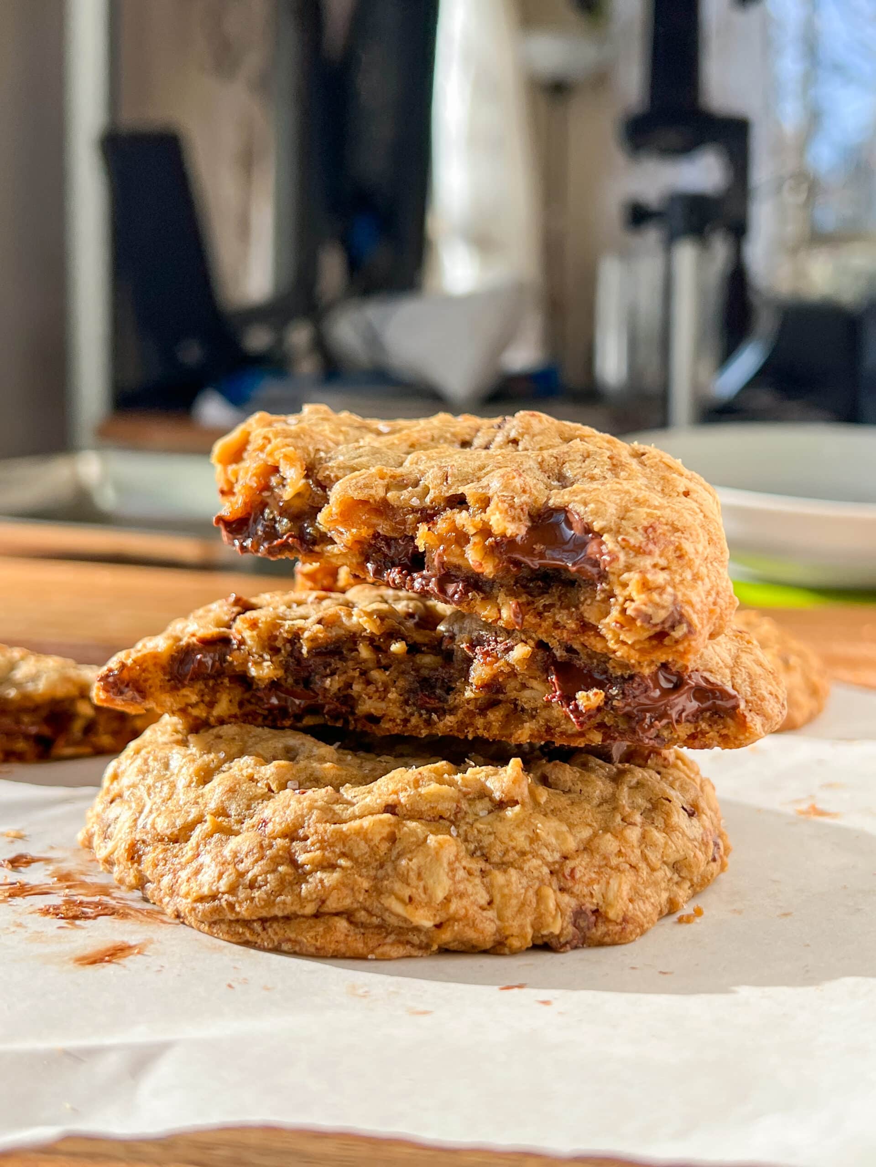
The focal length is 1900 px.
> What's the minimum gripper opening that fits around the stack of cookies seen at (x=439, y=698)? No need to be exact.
9 centimeters
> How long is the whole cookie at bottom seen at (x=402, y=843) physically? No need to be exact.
8 centimeters
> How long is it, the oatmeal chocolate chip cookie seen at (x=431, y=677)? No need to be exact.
9 centimeters
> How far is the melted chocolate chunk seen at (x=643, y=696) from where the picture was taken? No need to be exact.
25 centimeters
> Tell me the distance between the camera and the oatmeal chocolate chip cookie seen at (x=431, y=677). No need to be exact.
26 centimeters
